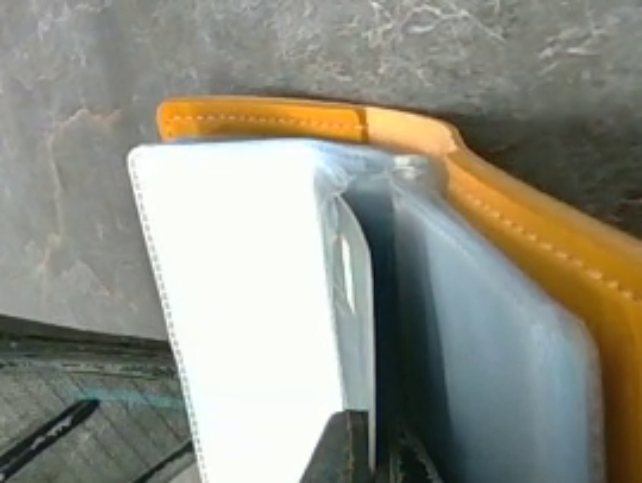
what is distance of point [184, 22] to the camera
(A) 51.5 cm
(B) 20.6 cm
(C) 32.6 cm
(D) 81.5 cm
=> (B)
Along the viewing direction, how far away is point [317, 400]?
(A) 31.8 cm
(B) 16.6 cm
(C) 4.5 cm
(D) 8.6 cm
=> (B)
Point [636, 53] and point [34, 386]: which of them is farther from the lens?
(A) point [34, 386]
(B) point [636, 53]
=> (A)
